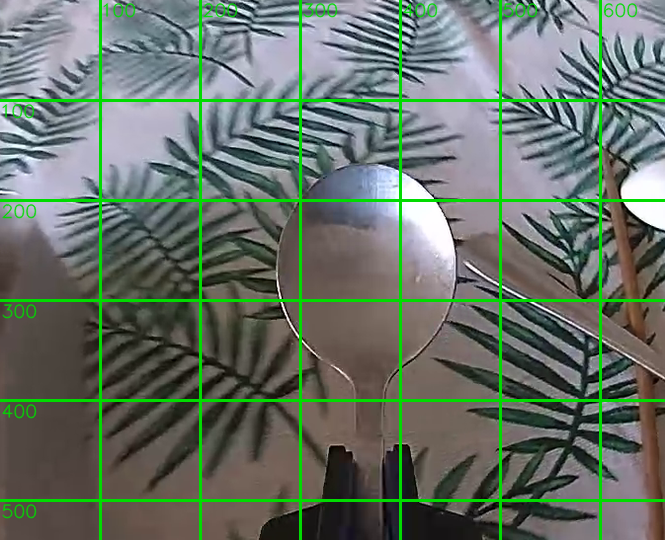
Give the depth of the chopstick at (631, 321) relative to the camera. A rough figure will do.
8 in
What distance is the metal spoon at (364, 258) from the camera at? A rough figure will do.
6 in
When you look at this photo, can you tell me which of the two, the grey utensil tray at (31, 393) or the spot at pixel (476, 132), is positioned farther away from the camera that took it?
The spot at pixel (476, 132)
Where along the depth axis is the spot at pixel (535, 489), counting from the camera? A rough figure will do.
7 in
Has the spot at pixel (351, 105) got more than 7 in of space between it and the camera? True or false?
True
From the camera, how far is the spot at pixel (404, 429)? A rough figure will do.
7 in
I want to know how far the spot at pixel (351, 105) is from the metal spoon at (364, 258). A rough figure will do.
6 in
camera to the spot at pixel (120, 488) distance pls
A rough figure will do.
7 in
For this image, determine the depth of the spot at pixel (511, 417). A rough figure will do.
7 in
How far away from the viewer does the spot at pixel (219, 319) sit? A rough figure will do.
9 in
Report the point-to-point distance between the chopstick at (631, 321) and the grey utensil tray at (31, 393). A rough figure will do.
8 in
